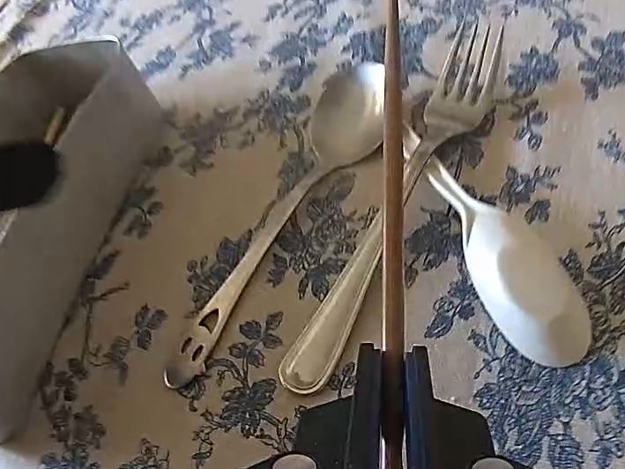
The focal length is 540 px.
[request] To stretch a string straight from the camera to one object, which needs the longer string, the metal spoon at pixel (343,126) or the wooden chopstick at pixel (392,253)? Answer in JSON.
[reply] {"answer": "the metal spoon"}
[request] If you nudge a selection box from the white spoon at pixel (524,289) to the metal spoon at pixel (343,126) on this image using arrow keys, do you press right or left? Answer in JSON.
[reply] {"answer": "left"}
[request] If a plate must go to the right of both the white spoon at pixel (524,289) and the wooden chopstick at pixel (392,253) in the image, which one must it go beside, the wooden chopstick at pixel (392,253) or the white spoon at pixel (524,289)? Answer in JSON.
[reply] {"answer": "the white spoon"}
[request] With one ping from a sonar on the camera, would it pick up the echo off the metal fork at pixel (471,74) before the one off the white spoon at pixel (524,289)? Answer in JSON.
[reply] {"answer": "no"}
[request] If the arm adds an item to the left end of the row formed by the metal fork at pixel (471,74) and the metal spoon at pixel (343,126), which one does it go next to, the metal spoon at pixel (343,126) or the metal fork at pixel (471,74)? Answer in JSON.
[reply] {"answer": "the metal spoon"}
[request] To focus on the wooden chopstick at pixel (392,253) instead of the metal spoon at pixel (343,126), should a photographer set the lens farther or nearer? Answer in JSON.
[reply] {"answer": "nearer"}
